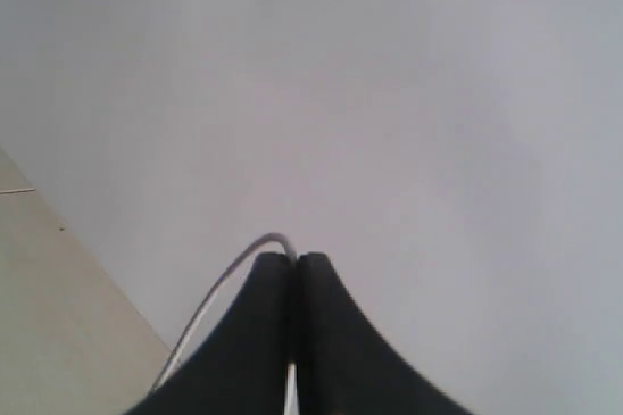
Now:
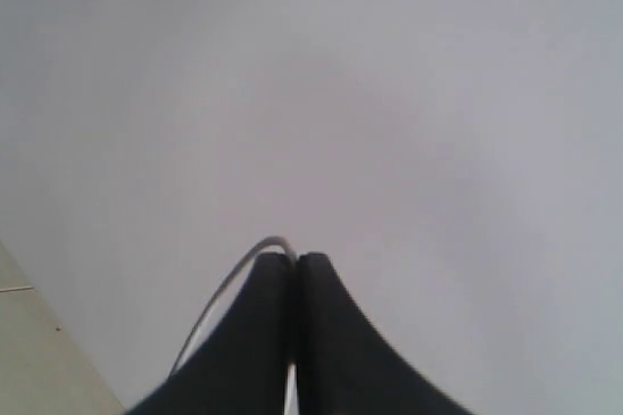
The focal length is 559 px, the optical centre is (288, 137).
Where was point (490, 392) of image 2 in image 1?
[483, 285]
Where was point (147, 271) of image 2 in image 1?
[146, 173]
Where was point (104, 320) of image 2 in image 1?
[106, 220]
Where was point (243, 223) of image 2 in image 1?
[242, 126]
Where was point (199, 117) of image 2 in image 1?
[194, 17]
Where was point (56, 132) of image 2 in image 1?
[47, 33]
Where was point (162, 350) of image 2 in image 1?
[163, 248]
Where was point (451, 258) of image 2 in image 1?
[451, 158]
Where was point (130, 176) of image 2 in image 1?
[125, 79]
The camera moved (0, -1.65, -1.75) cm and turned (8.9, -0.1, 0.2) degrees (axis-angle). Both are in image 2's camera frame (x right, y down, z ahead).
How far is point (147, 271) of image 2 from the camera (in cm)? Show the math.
In image 1: (146, 173)
Lens distortion: small
Without the rotation = (146, 173) rotated by (-8.9, 0.1, -0.2) degrees = (144, 262)
Parallax in y = 262 - 271 = -9 px, too small to triangulate
Depth ≈ 90.3 cm
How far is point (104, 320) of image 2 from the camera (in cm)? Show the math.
In image 1: (106, 220)
Lens distortion: small
Without the rotation = (106, 220) rotated by (-8.9, 0.1, -0.2) degrees = (101, 312)
Parallax in y = 312 - 320 = -8 px, too small to triangulate
Depth ≈ 94.9 cm
